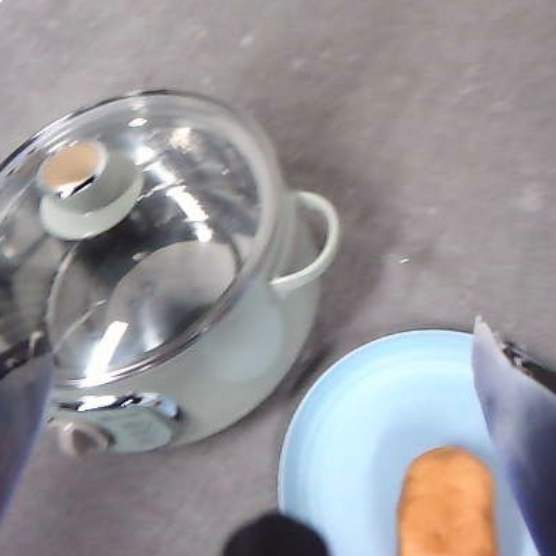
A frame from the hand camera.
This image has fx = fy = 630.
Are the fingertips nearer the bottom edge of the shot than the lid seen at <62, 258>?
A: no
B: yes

B

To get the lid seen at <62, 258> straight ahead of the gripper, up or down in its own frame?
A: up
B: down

B

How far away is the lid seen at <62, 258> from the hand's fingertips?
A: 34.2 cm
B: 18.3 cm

A

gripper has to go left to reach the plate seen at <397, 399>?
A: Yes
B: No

B

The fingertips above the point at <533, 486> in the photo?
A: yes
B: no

A

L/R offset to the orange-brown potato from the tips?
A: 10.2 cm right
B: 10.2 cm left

A

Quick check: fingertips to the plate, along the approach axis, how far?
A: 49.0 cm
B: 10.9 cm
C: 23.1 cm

C

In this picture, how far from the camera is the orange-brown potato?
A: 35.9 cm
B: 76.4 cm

A

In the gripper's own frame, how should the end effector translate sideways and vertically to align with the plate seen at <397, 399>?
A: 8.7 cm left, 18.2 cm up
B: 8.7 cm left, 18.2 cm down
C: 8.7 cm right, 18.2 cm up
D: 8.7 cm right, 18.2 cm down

D

